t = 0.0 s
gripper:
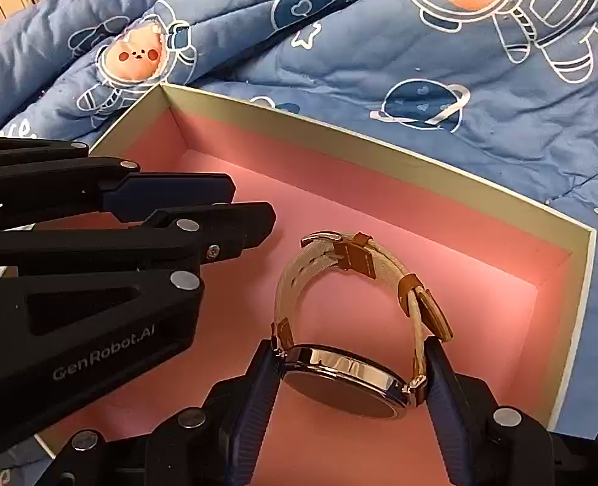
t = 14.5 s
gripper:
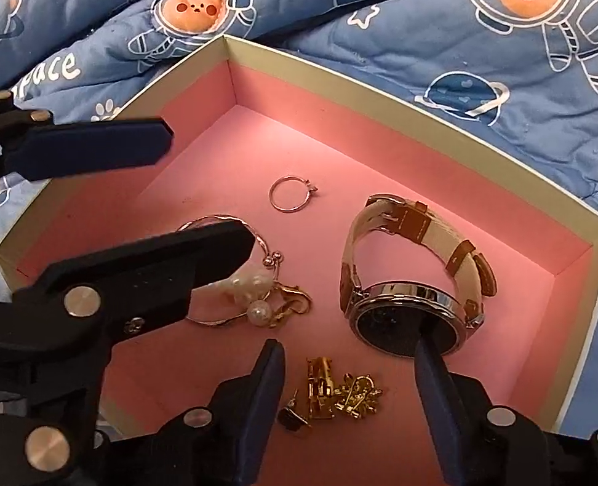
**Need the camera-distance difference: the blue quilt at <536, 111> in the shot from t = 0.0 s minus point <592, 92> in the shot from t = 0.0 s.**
0.9in

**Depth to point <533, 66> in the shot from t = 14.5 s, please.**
6.2in

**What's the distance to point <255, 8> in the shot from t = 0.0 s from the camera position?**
7.1in

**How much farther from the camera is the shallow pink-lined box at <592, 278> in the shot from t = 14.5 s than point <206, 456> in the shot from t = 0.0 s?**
1.3in

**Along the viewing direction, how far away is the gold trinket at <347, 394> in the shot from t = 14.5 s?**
5.1in

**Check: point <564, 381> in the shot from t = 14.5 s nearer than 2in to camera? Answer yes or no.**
no

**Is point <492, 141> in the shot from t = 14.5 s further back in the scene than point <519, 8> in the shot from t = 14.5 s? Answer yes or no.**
yes

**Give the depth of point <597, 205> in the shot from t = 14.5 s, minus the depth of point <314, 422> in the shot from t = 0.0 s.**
1.2in

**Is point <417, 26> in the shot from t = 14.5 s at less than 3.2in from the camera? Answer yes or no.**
no

